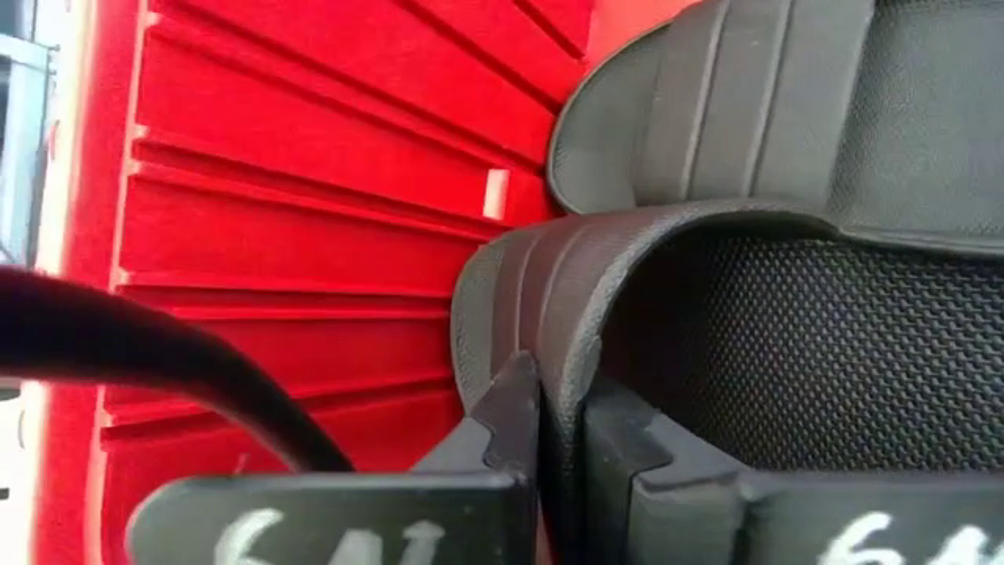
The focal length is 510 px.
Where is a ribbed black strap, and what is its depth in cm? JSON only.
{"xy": [758, 71], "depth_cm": 17.3}
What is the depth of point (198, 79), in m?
0.117
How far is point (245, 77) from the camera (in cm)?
12.6
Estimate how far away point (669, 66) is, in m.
0.198
